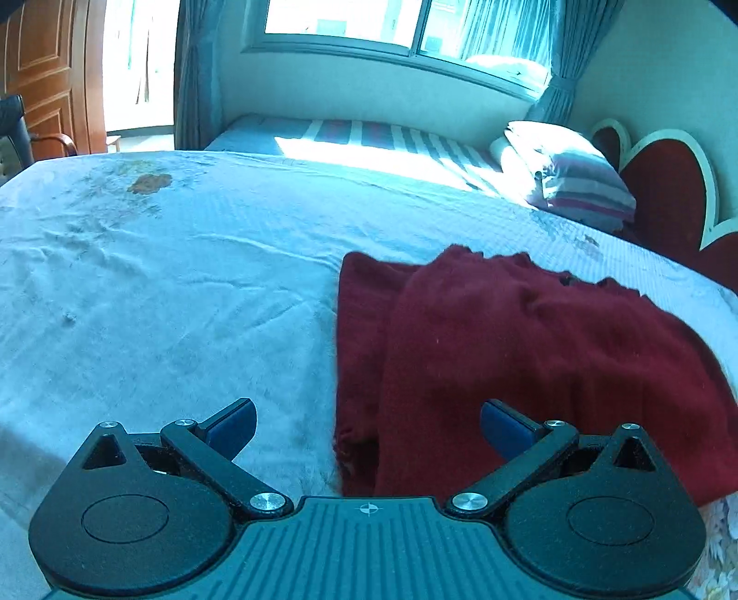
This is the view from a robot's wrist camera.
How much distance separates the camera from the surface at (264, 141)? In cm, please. Its depth is about 120.4 cm.
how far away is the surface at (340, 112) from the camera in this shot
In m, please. Roughly 1.539 m.
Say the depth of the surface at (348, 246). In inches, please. Somewhere near 11.7 in.
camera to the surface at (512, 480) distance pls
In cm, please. I'd estimate 6.4 cm.
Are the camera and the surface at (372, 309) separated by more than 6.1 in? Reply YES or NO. YES
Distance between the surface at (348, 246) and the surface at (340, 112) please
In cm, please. Around 160.2 cm.
